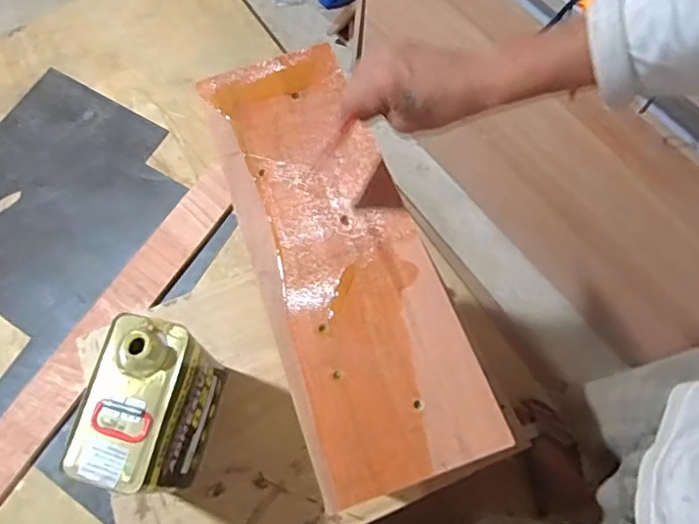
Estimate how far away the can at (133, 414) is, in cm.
69.4
